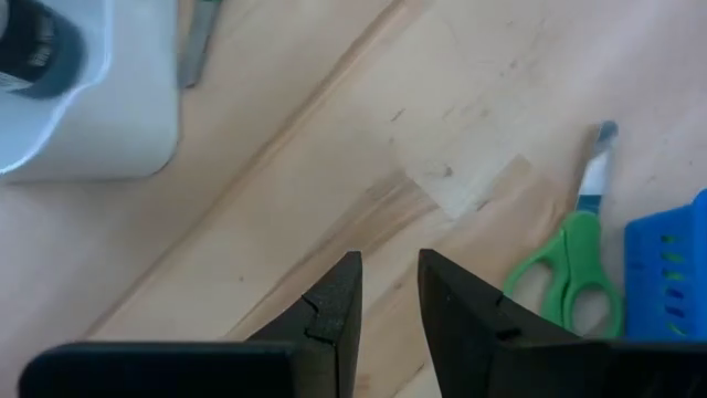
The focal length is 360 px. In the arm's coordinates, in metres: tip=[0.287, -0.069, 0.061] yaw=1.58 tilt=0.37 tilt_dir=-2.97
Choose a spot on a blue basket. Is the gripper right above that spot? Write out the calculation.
Blue basket: at (666, 236)
Spot straight below the gripper: (386, 240)
Error right in the picture ≈ 0.113 m
Error up in the picture ≈ 0.006 m
Picture right, in the arm's axes = (cos(yaw), sin(yaw)) = (cos(1.58), sin(1.58)) = (-0.009, 1.000)
Picture up, in the arm's axes = (-sin(yaw), cos(yaw)) = (-1.000, -0.009)
Move = error right · picture right + error up · picture up = 0.113 · (-0.009, 1.000) + 0.006 · (-1.000, -0.009) = (-0.007, 0.113) m
Goal = tip + move = (0.287, -0.069) + (-0.007, 0.113) = (0.280, 0.044) m
Length of the move = √((-0.007)² + 0.113²) = 0.113 m
Lined up (within 0.02 m)? 0.113 ≥ 0.02, so no
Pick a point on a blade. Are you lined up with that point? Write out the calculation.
Blade: at (594, 180)
Spot straight below the gripper: (386, 240)
Error right in the picture ≈ 0.106 m
Error up in the picture ≈ 0.031 m
Picture right, in the arm's axes = (cos(yaw), sin(yaw)) = (cos(1.58), sin(1.58)) = (-0.009, 1.000)
Picture up, in the arm's axes = (-sin(yaw), cos(yaw)) = (-1.000, -0.009)
Move = error right · picture right + error up · picture up = 0.106 · (-0.009, 1.000) + 0.031 · (-1.000, -0.009) = (-0.032, 0.106) m
Goal = tip + move = (0.287, -0.069) + (-0.032, 0.106) = (0.255, 0.037) m
Length of the move = √((-0.032)² + 0.106²) = 0.111 m
Lined up (within 0.02 m)? 0.111 ≥ 0.02, so no
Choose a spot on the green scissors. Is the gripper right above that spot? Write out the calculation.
Green scissors: at (570, 253)
Spot straight below the gripper: (386, 240)
Error right in the picture ≈ 0.090 m
Error up in the picture ≈ -0.006 m
Picture right, in the arm's axes = (cos(yaw), sin(yaw)) = (cos(1.58), sin(1.58)) = (-0.009, 1.000)
Picture up, in the arm's axes = (-sin(yaw), cos(yaw)) = (-1.000, -0.009)
Move = error right · picture right + error up · picture up = 0.090 · (-0.009, 1.000) + (-0.006) · (-1.000, -0.009) = (0.005, 0.090) m
Goal = tip + move = (0.287, -0.069) + (0.005, 0.090) = (0.292, 0.021) m
Length of the move = √(0.005² + 0.090²) = 0.090 m
Lined up (within 0.02 m)? 0.090 ≥ 0.02, so no
